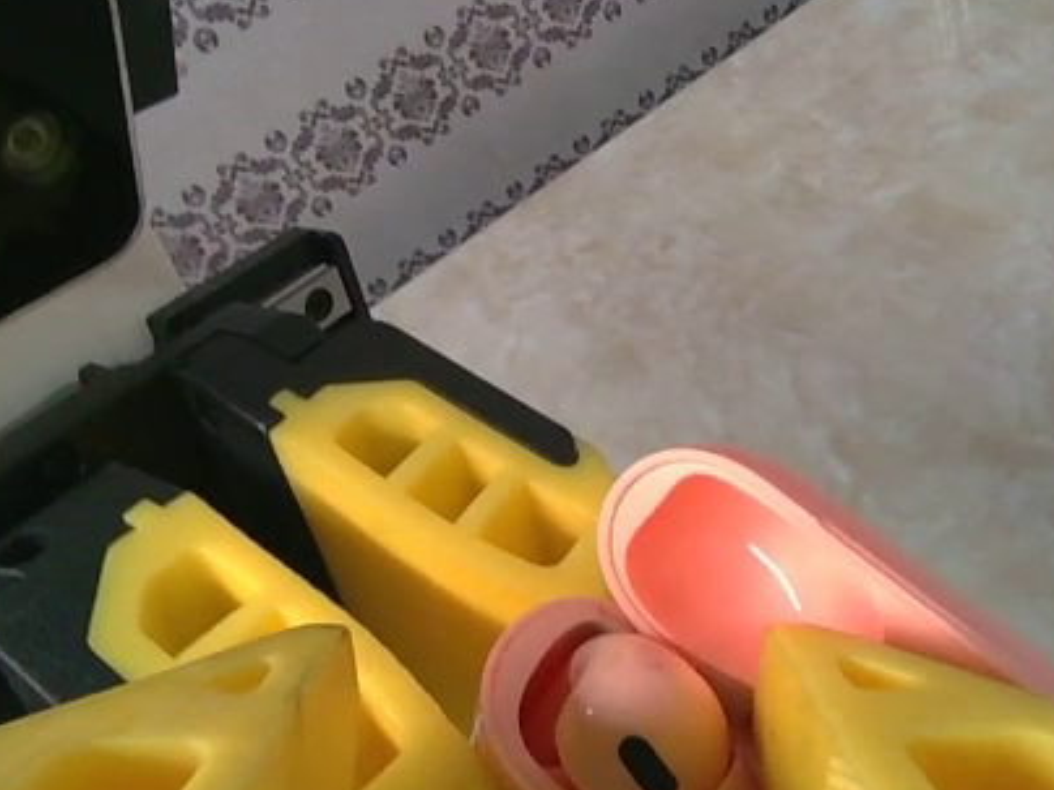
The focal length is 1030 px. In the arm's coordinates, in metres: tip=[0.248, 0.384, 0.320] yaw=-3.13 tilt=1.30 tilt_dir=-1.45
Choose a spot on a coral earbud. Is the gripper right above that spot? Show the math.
Coral earbud: pixel (640, 720)
Spot straight below the gripper: (560, 678)
Gap right in the image ≈ 0.007 m
Gap up in the image ≈ -0.005 m
Image right, in the arm's axes = (cos(yaw), sin(yaw)) = (cos(-3.13), sin(-3.13)) = (-1.000, -0.012)
Image up, in the arm's axes = (-sin(yaw), cos(yaw)) = (0.012, -1.000)
Move = gap right × image right + gap up × image up = 0.007 × (-1.000, -0.012) + (-0.005) × (0.012, -1.000) = (-0.007, 0.005) m
New position = tip + move = (0.248, 0.384) + (-0.007, 0.005) = (0.241, 0.389) m
Distance to move = √((-0.007)² + 0.005²) = 0.009 m
Lined up (within 0.02 m)? 0.009 < 0.02, so yes
